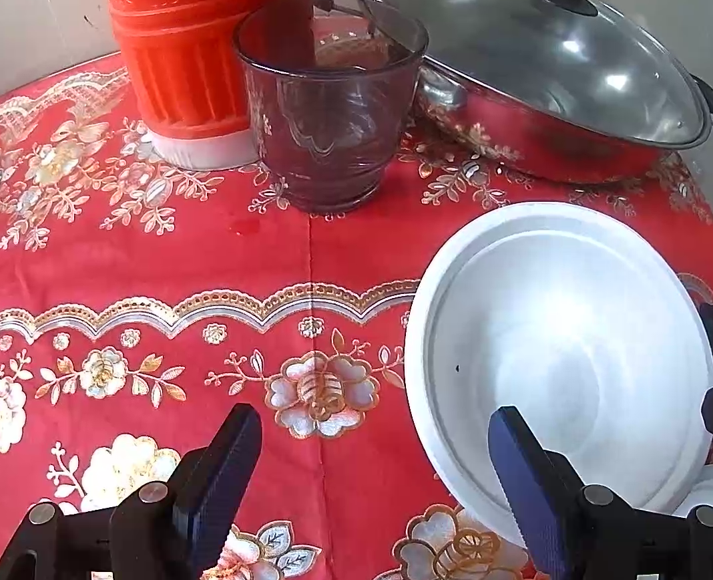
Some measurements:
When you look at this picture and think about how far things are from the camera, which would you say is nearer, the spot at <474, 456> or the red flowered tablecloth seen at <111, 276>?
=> the spot at <474, 456>
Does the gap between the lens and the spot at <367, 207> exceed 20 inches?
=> nope
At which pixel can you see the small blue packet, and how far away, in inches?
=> no small blue packet in view
